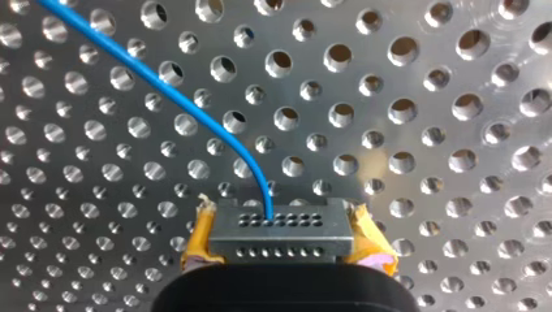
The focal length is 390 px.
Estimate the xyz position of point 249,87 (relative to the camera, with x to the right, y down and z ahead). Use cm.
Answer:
(-1.0, -2.8, 14.0)

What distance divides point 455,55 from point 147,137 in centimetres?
11.5

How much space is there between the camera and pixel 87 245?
198mm

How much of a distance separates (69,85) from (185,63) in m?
0.051

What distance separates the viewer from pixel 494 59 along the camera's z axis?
0.120 meters

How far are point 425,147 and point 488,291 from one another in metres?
0.075

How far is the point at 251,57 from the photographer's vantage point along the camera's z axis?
134 millimetres

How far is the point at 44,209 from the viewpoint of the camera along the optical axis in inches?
7.52

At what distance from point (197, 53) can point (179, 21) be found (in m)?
0.012

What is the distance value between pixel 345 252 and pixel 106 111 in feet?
0.352

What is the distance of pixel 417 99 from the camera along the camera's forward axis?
0.428 ft

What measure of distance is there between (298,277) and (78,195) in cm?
13.5

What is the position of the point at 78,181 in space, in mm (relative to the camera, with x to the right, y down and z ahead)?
(-90, 6, 178)

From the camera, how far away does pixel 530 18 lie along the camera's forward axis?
11.3cm

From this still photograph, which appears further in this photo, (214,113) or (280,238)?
(214,113)

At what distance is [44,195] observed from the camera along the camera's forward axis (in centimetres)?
18.6

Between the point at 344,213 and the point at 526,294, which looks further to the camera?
the point at 526,294

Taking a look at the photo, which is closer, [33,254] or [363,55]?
[363,55]

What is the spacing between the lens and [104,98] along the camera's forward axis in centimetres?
15.4

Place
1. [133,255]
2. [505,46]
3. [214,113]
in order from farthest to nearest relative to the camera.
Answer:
[133,255], [214,113], [505,46]

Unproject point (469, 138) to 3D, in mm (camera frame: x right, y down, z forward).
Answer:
(65, -10, 134)

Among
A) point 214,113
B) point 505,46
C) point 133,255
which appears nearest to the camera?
point 505,46

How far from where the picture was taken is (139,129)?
160mm
